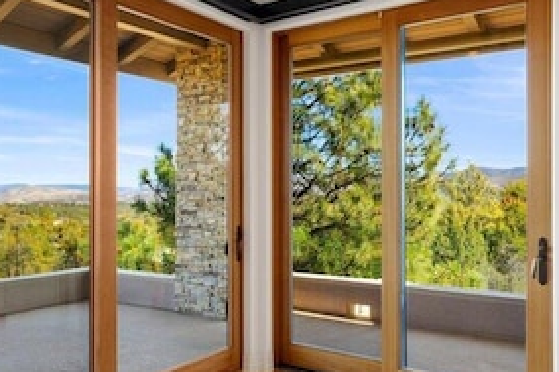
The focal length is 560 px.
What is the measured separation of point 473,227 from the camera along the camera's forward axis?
3.76 meters

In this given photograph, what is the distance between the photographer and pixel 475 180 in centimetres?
374

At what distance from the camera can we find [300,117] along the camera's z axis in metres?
4.48

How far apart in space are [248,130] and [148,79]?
3.29 feet

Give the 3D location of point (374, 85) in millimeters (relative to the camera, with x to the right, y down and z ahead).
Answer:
(677, -730, 4095)

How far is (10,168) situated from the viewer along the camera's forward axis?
2.81 metres

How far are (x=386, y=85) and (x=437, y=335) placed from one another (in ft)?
5.79

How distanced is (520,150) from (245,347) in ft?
8.07

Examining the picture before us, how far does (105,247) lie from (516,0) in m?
2.88

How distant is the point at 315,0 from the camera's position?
4098 millimetres

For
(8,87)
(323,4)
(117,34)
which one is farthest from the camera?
(323,4)

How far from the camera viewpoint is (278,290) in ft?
14.7

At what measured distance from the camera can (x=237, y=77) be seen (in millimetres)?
4359

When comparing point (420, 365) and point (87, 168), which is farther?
point (420, 365)

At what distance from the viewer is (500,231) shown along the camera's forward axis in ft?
12.0

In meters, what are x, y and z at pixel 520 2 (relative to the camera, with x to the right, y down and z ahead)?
(1.44, -1.11, 3.47)

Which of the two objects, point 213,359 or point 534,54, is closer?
point 534,54

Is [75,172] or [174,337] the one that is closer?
[75,172]

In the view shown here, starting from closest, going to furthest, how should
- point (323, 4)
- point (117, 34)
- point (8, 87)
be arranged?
1. point (8, 87)
2. point (117, 34)
3. point (323, 4)

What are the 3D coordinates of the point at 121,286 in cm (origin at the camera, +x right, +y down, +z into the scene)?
(-99, 62, 339)

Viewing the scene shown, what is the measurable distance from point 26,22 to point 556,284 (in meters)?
3.29

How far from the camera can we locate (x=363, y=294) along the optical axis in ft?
13.7

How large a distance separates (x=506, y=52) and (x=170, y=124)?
2249 mm
